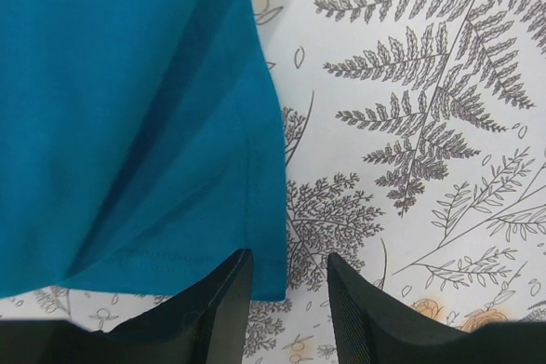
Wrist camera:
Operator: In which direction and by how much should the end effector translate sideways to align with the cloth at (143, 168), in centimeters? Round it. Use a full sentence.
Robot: Measured sideways from the fingers, the position of the cloth at (143, 168) is 5 centimeters left.
